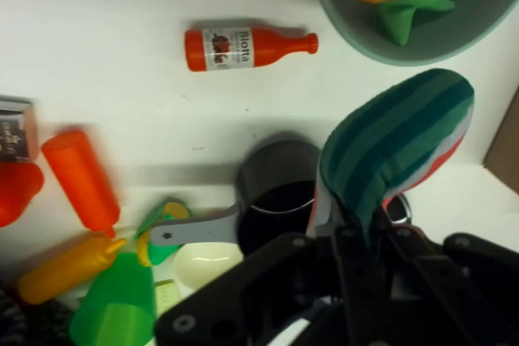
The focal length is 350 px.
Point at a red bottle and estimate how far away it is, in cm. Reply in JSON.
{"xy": [272, 46], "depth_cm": 28.6}
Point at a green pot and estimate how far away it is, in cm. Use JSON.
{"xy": [419, 50], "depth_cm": 26.4}
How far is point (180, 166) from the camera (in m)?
0.351
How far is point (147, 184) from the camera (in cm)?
35.4
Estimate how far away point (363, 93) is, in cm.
35.3
